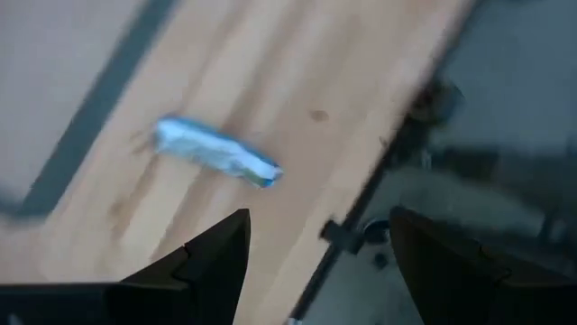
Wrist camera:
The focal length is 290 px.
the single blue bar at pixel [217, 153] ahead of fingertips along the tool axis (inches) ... 7.5
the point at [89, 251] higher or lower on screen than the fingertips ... lower
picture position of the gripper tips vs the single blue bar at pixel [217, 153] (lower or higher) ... lower
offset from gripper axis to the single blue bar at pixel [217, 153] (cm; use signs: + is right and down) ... (-8.6, 3.7)
